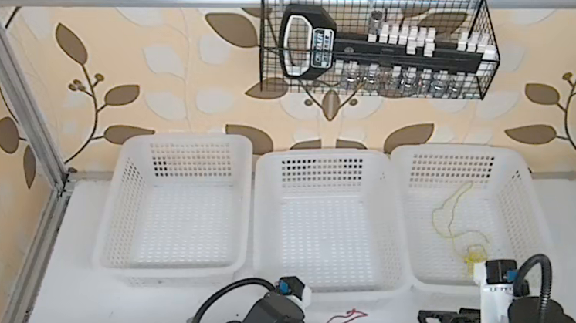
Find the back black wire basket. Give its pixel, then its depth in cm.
(372, 31), 83.1 cm
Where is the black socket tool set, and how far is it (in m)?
(404, 57), 0.837 m
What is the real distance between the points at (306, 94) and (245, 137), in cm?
15.1
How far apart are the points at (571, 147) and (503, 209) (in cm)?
23.2
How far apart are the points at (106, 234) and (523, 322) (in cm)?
70.5
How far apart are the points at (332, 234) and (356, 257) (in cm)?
7.3
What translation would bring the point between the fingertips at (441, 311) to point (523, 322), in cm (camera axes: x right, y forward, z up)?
3.6, -20.3, 1.6
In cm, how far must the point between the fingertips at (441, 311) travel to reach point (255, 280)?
26.7
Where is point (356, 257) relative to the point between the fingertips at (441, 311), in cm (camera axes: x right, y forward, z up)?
-9.0, 28.1, 6.5
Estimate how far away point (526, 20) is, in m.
0.984
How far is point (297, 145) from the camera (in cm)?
119.5
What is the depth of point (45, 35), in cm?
101.2
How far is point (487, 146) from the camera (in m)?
1.178
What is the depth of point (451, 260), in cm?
107.6
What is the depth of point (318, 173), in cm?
113.9
